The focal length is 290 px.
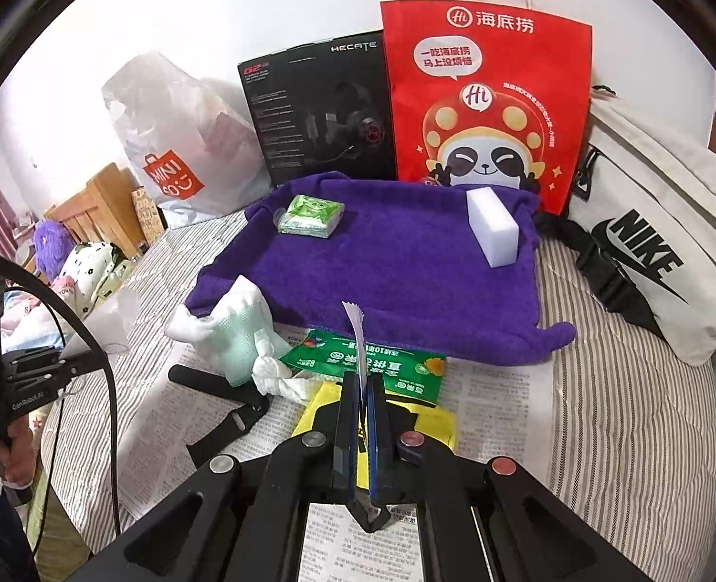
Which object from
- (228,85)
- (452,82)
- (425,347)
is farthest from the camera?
(228,85)

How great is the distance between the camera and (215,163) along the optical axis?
375 millimetres

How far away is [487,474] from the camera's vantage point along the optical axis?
61 mm

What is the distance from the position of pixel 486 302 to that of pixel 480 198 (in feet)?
0.380

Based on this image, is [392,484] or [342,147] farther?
[342,147]

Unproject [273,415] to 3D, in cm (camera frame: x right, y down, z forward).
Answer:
(-7.0, 10.2, 22.0)

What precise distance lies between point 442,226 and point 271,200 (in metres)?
0.230

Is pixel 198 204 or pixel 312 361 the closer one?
pixel 312 361

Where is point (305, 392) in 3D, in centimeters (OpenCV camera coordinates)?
(-4.1, 7.7, 21.2)

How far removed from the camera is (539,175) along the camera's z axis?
0.283 m

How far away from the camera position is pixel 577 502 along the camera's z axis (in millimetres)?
127

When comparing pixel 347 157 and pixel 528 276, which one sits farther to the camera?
pixel 347 157

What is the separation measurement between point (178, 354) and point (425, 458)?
304 mm

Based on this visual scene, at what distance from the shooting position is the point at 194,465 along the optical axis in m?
0.192

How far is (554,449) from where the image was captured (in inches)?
6.39

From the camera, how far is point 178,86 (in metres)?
0.273

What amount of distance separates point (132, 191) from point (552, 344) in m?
1.076

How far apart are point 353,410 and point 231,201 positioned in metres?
0.448

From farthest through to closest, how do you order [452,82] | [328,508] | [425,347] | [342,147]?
[342,147], [452,82], [425,347], [328,508]

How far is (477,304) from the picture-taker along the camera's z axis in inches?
10.14

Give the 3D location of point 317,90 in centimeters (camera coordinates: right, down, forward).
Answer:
(-5.3, -25.8, 31.1)

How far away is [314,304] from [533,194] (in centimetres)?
28.5

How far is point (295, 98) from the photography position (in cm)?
32.6
